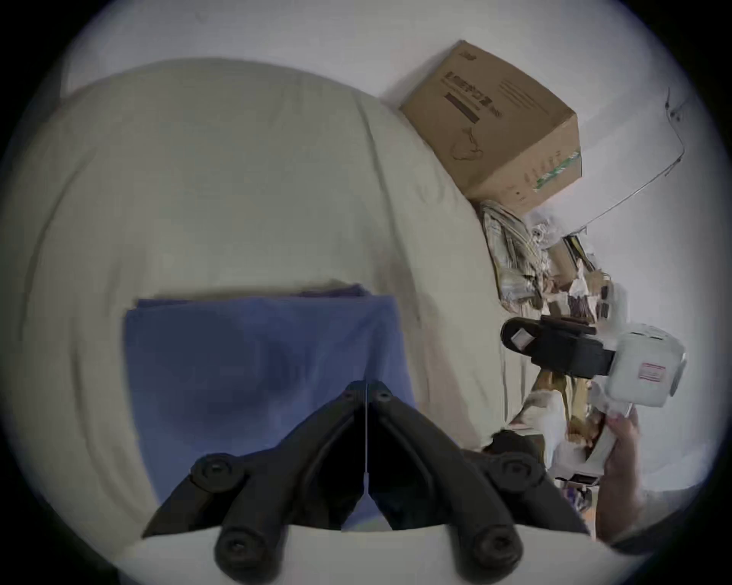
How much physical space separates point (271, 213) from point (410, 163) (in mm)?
405

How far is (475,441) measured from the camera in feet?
0.767

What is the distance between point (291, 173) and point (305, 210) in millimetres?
67

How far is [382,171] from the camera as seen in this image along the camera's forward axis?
1.195ft

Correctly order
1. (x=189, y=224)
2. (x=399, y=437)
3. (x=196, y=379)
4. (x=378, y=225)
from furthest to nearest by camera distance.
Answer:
(x=378, y=225)
(x=189, y=224)
(x=196, y=379)
(x=399, y=437)

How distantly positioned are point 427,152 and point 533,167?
373 millimetres

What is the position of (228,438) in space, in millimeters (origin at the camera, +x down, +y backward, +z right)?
(98, -105, -93)

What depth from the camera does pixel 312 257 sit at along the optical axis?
21.2 cm

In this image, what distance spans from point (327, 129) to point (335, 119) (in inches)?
3.15

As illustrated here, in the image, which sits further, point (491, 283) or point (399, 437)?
point (491, 283)

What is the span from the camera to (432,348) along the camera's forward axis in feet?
0.833

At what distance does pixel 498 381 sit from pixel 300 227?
0.392 meters

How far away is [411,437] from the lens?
0.203ft

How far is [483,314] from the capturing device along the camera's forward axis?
368 millimetres

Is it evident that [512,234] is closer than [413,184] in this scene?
No

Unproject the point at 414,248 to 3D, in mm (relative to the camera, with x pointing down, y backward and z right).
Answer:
(-68, -315, 72)

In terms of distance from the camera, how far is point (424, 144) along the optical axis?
636 millimetres

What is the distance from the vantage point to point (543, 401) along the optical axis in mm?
606

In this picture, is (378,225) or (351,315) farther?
(378,225)

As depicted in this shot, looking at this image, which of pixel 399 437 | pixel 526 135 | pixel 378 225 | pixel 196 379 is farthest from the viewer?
pixel 526 135

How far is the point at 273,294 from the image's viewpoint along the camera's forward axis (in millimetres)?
176

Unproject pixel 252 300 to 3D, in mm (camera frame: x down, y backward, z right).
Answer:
(5, -155, -89)

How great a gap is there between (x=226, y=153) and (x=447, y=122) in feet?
2.538
